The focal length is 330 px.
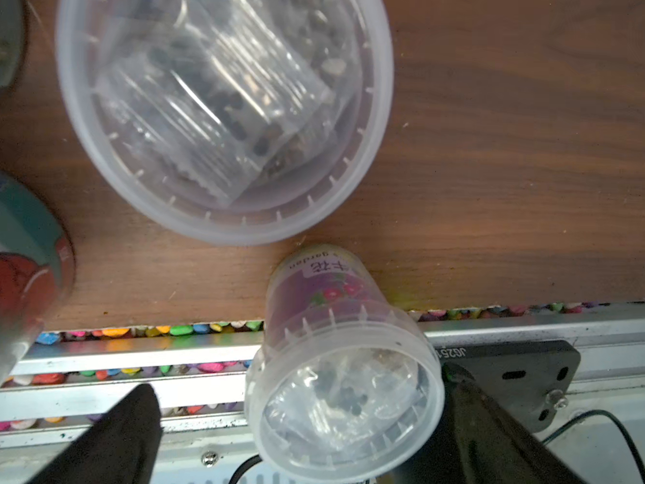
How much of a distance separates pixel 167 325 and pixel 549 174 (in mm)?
209

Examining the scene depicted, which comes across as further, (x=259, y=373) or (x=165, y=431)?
(x=165, y=431)

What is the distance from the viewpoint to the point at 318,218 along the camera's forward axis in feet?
0.27

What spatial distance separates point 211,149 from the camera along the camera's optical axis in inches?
2.93

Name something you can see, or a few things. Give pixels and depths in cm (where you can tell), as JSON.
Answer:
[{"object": "purple-labelled clear cup", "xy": [339, 374]}, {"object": "metal rail", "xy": [591, 334], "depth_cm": 22.8}]

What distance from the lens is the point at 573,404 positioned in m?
0.25

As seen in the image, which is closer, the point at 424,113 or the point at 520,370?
the point at 424,113

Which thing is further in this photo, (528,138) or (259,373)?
(528,138)

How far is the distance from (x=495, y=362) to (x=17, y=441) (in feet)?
0.89

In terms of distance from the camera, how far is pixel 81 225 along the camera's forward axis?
13.2cm

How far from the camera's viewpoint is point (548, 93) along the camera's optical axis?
0.489 ft

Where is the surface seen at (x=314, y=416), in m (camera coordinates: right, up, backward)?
(-0.003, -0.047, -0.099)

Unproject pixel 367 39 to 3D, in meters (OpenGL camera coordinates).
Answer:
(0.009, 0.039, -0.066)

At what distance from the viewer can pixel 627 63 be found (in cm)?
15.1

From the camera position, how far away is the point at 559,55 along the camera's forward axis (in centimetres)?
14.2

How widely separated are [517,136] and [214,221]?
146mm

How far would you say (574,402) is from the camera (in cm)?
24.8

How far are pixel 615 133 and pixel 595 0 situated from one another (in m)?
0.06
